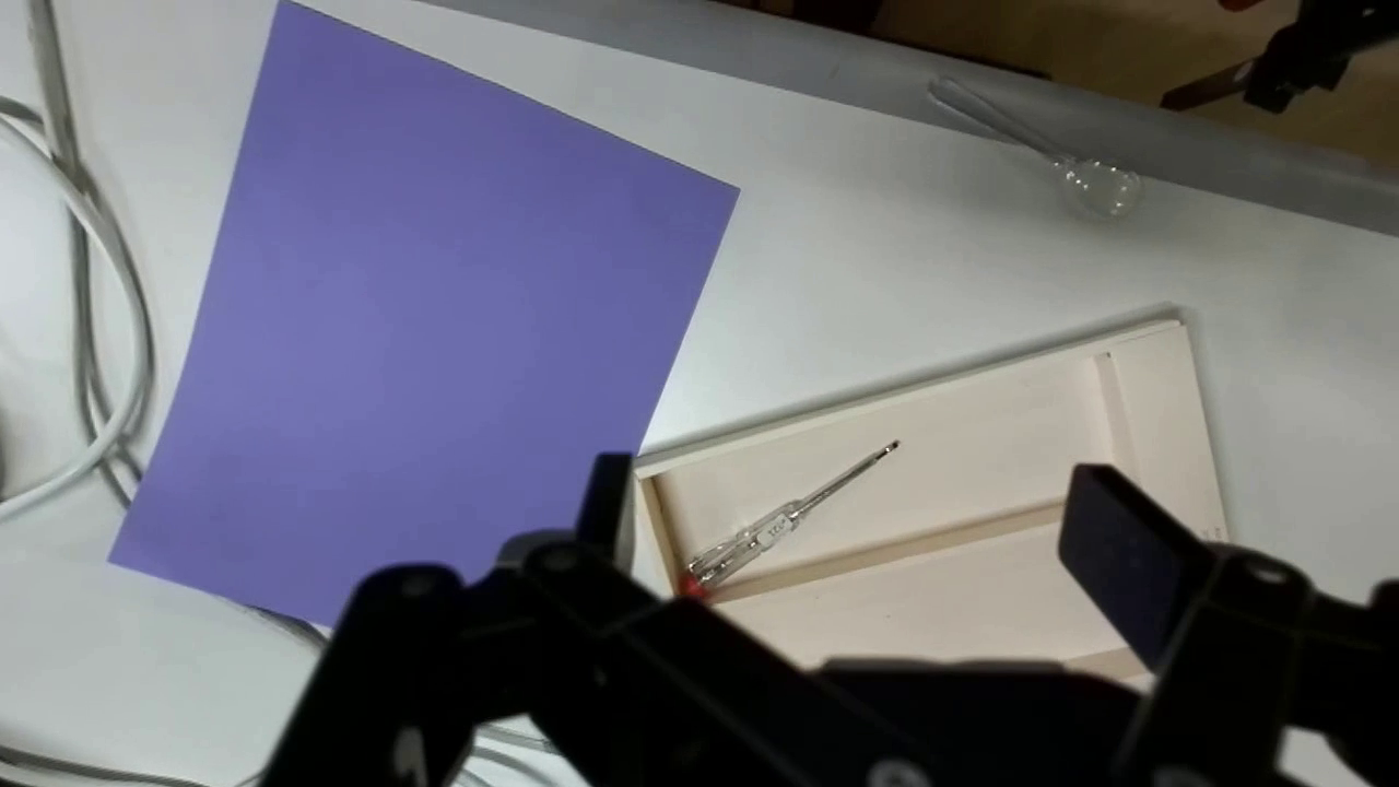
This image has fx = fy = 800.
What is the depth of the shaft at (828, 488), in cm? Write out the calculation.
Physical size ≈ 7.0 cm
Edges: (791, 515), (895, 441)
Apparent size = sqrt((895 - 791)^2 + (515 - 441)^2) = 128 px
Depth = focal length * physical size / apparent size = 800 * 7.0 / 128 = 43.8 cm
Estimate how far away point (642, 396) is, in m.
0.442
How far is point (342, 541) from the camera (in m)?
0.469
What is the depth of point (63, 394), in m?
0.464
